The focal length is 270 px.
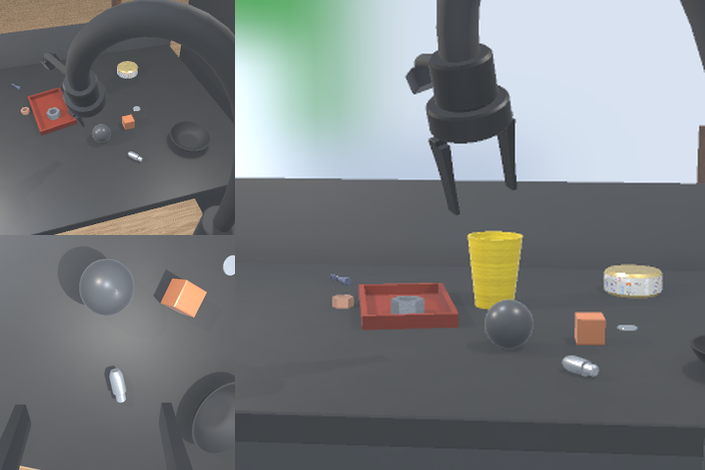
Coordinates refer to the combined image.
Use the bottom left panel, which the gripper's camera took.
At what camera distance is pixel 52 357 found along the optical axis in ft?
1.007

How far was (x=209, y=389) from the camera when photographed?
1.340ft

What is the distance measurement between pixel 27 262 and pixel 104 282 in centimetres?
8.6

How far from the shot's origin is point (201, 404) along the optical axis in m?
0.370

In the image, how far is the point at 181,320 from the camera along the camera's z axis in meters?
0.354

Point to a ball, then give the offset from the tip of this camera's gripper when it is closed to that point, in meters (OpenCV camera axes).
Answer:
[107, 287], offset (0.002, -0.092, 0.111)

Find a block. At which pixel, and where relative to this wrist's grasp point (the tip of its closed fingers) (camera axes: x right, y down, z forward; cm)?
(183, 297), offset (8.7, -9.3, 17.0)

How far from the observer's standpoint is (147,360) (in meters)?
0.354

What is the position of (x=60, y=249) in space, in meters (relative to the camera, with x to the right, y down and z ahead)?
(-0.059, -0.107, 0.275)

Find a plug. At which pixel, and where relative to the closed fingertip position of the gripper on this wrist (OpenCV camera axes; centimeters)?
[118, 384], offset (1.3, 0.9, 19.3)

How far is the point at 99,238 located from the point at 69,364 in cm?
14.5

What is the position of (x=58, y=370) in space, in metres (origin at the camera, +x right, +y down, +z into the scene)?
(-0.070, 0.022, 0.314)

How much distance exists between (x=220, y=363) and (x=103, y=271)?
0.241m

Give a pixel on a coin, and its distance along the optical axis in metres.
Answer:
[231,265], 0.353 metres

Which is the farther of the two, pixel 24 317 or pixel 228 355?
pixel 228 355

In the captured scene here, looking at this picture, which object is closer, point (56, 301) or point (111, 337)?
point (56, 301)

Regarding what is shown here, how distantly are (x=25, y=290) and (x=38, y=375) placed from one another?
0.097 metres

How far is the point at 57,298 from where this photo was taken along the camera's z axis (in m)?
0.289

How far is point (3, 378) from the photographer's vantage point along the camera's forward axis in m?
0.294

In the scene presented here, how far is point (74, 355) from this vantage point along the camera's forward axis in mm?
315

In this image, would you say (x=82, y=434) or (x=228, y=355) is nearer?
(x=82, y=434)
